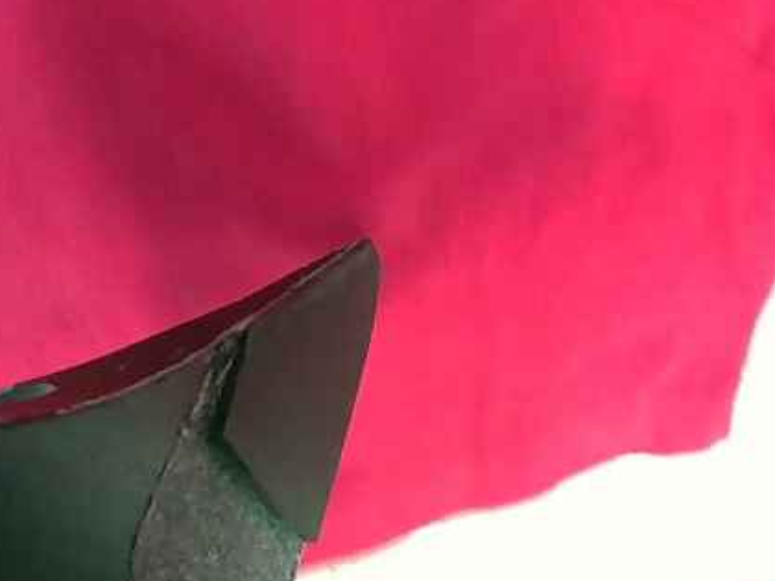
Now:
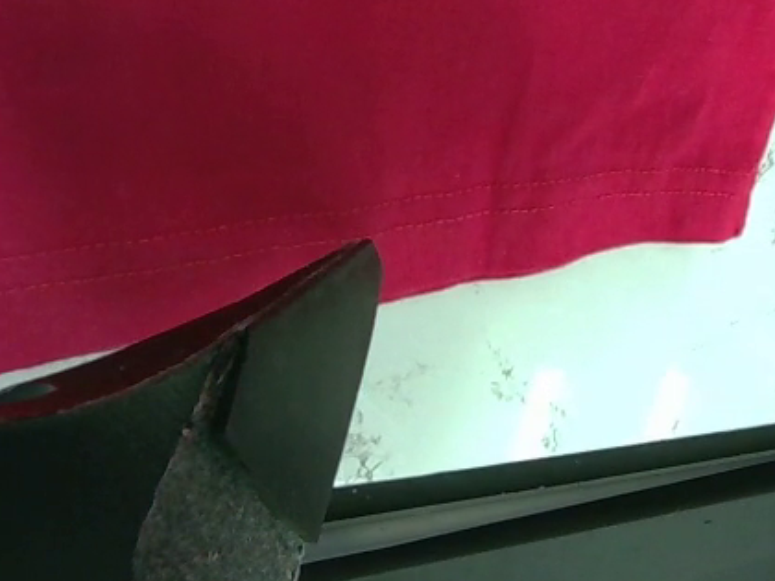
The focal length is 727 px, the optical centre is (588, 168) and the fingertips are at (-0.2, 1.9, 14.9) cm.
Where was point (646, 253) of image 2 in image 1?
[629, 468]
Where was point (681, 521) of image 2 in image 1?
out of view
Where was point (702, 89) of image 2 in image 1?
[674, 326]
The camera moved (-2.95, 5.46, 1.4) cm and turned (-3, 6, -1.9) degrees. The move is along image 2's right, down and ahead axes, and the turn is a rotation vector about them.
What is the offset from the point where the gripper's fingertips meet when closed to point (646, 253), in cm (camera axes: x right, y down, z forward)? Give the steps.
Match in image 1: (629, 468)
Lens distortion: small
Without the rotation = (629, 468) rotated by (3, -6, 1.9) degrees = (544, 424)
Disparity in y = 424 − 253 = 171 px
Pixels from centre = 424 − 168 = 256 px
Depth = (focal length × move down − pixels from centre × move ahead) ÷ disparity = (727 × 5.46 − 256 × 1.4) ÷ 171 = (3969.42 − 358.4) ÷ 171 = 3611.02 ÷ 171 = 21.1 cm
Right of the camera = (x − centre x) × depth ÷ focal length = (646 − 588) × 21.1 ÷ 727 = 1.7 cm
Down from the camera = (y − centre y) × depth ÷ focal length = (253 − 168) × 21.1 ÷ 727 = 2.5 cm
From the fingertips = (right, down, depth) − fingertips = (1.7, 2.5, 21.1) − (-0.2, 1.9, 14.9) = (1.9, 0.6, 6.2) cm
Would closing now pinch that exact spot? no
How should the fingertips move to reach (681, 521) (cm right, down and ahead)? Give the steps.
Match in image 1: out of view, so can't triangulate
Depth by eye ≈ 26.6 cm
Right of the camera = (x − centre x) × depth ÷ focal length = (681 − 588) × 26.6 ÷ 727 = 3.4 cm
Down from the camera = (y − centre y) × depth ÷ focal length = (521 − 168) × 26.6 ÷ 727 = 12.9 cm
From the fingertips = (right, down, depth) − fingertips = (3.4, 12.9, 26.6) − (-0.2, 1.9, 14.9) = (3.6, 11.0, 11.7) cm
Would closing now pinch that exact spot? no
